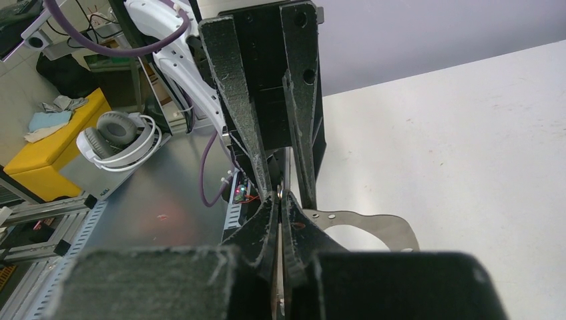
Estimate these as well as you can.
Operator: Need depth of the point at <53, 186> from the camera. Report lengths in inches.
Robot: 80.1
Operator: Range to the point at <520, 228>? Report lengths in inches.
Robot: 15.1
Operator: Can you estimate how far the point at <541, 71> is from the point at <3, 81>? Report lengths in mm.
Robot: 3057
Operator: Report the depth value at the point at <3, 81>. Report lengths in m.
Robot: 2.128
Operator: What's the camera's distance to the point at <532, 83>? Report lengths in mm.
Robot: 556
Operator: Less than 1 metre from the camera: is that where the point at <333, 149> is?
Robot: yep
